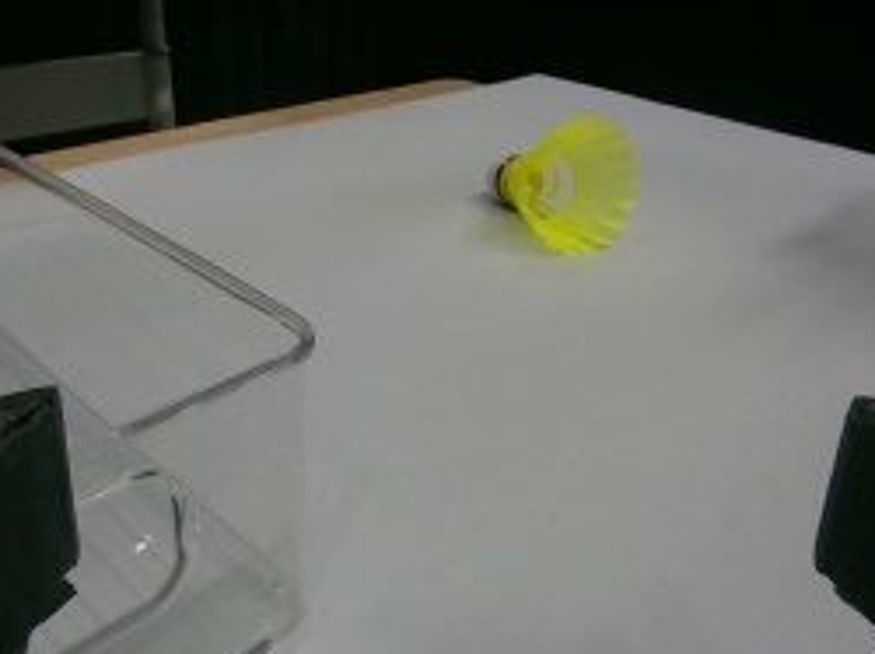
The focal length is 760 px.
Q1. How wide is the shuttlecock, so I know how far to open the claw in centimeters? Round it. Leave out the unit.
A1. 6

